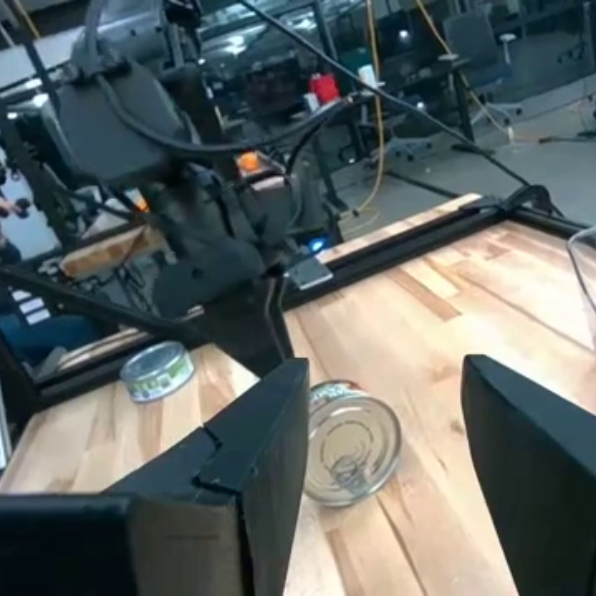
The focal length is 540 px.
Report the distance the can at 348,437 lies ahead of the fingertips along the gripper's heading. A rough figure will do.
Around 23 cm to go.
